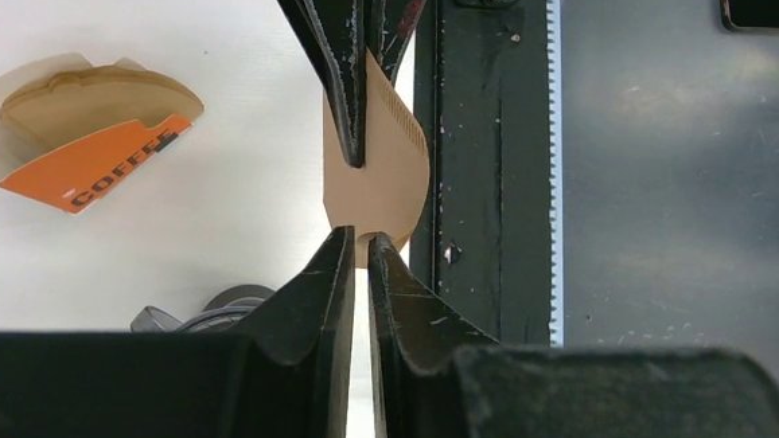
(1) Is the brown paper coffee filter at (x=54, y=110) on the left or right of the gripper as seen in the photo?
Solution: left
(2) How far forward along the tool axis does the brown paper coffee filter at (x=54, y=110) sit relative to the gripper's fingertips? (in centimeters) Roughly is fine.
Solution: 20 cm
